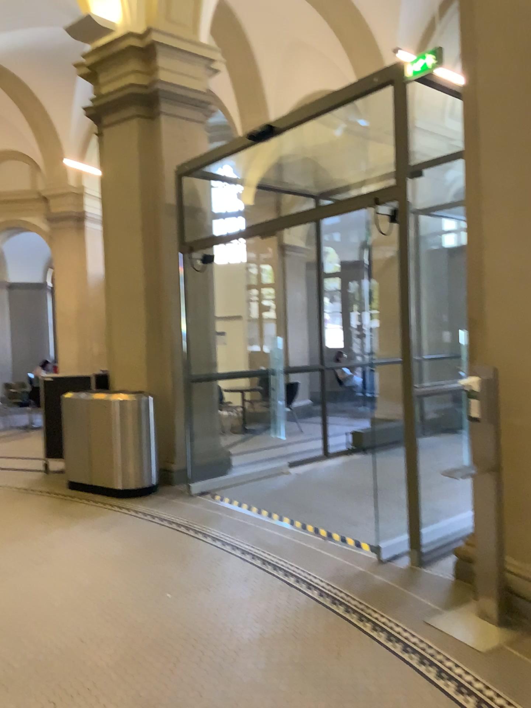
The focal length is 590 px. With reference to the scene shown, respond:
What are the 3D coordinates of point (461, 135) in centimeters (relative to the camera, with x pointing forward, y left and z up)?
(359, -120, 129)

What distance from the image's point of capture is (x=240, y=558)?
13.7ft

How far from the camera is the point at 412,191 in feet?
12.5

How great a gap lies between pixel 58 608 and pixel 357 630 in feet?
5.70

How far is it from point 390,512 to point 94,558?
2412 millimetres

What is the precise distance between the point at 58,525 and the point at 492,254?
3943 mm

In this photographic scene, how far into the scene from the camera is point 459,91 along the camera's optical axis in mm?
3697

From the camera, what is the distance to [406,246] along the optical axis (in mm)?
3799

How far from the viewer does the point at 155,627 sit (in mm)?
3188

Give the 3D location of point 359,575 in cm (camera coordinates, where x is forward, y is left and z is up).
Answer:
(382, -62, -148)

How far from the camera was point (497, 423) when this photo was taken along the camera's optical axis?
10.0 feet

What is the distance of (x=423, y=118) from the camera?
3.85m

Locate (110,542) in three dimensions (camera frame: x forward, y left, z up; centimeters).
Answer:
(453, 118, -151)

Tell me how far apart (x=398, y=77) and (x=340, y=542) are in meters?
3.29

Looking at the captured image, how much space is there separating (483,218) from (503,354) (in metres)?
0.77

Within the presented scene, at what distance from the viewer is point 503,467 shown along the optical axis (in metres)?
3.03

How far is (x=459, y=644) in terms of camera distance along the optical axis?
2889 millimetres

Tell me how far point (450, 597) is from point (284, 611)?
0.97 meters
